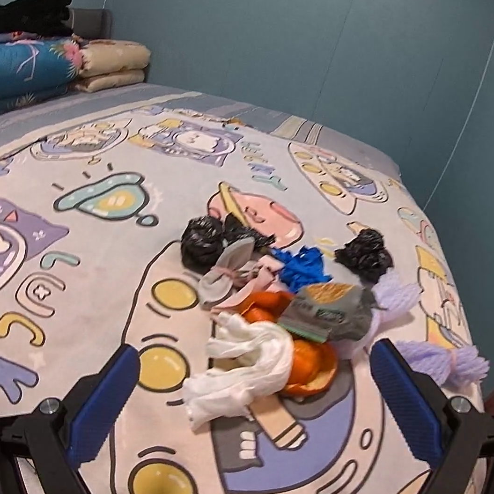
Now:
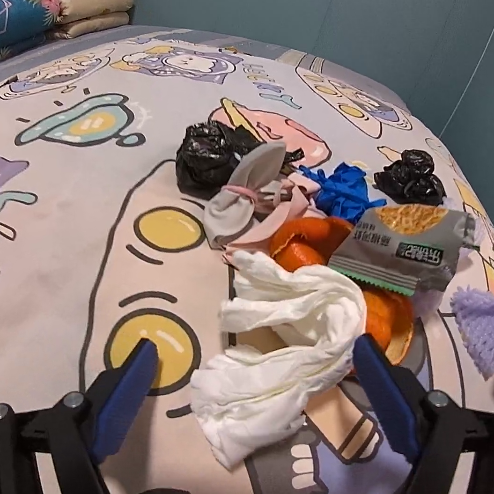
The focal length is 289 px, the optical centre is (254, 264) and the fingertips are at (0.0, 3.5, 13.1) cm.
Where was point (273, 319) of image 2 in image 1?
[234, 350]
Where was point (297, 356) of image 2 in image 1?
[243, 370]
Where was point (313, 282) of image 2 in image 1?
[259, 330]
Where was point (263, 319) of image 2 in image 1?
[228, 349]
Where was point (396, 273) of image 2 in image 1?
[316, 328]
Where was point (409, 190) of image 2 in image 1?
[362, 263]
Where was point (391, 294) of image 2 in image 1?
[315, 342]
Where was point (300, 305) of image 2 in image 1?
[251, 343]
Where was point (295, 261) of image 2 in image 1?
[253, 318]
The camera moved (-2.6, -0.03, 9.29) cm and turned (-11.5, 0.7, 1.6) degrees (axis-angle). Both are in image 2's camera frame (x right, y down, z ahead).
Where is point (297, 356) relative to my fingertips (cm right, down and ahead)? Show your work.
Match in image 1: (243, 370)
Lens distortion: small
With the camera's turn undone = (243, 370) rotated by (11.5, -0.7, -1.6) degrees = (242, 308)
Disparity in x = 242 − 297 = -55 px
Pixels from centre = 242 − 254 = -12 px
Depth = (focal length × move right − pixels from centre × move ahead) ÷ disparity = (289 × (-2.6) − (-12) × 9.29) ÷ (-55) = (-751.4 − (-111.48)) ÷ (-55) = -639.92 ÷ (-55) = 11.6 cm
Right of the camera ≈ 1.8 cm
Down from the camera ≈ 3.9 cm
Offset = (right, down, depth) − fingertips = (1.8, 3.9, 11.6) − (0.0, 3.5, 13.1) = (1.8, 0.4, -1.5) cm
Between the fingers? yes
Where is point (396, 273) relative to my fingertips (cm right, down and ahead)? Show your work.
Match in image 1: (316, 328)
Lens distortion: too large to triangulate
Estimated depth ≈ 13.7 cm
Right of the camera ≈ 7.3 cm
Down from the camera ≈ 0.5 cm
Offset = (right, down, depth) − fingertips = (7.3, 0.5, 13.7) − (0.0, 3.5, 13.1) = (7.3, -3.0, 0.6) cm
Between the fingers? no
